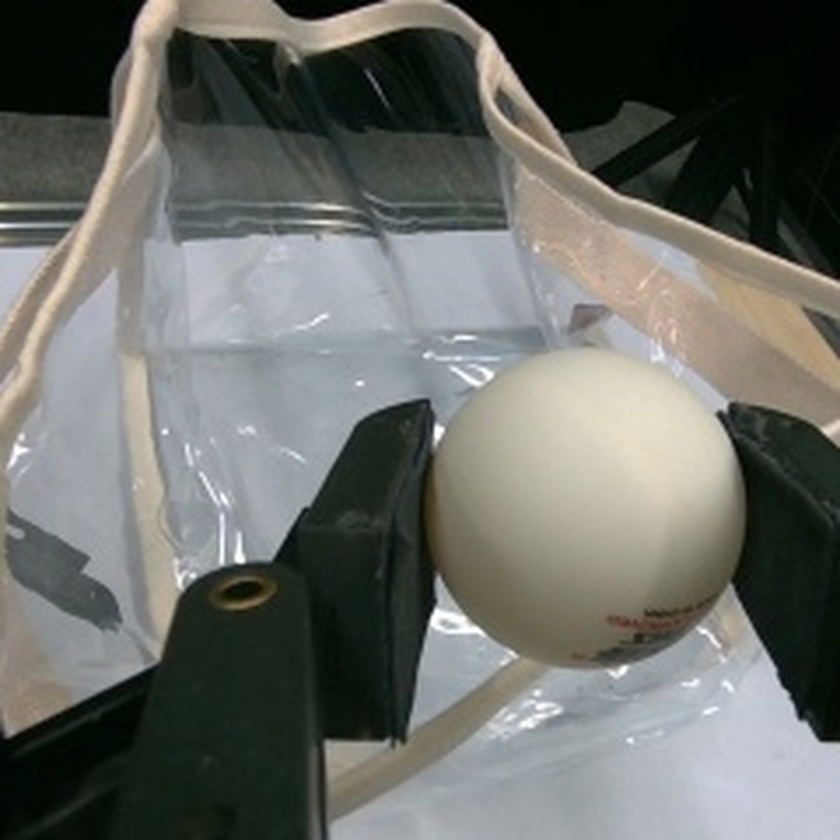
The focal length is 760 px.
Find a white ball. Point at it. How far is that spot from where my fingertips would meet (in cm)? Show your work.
Where the fingertips would meet: pixel (577, 463), depth ≈ 11.2 cm
White ball: pixel (586, 481), depth ≈ 8.3 cm
Forward = object depth - fingertip depth = 8.3 - 11.2 = -2.9 cm
Right of the fingertips ≈ -0.1 cm
Down from the fingertips ≈ 0.0 cm
Distance = √(forward² + right² + down²) = √((-2.9)² + (-0.1)² + 0.0²) = 2.9 cm
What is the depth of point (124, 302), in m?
0.316
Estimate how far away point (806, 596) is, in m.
0.076
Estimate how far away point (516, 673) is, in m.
0.136
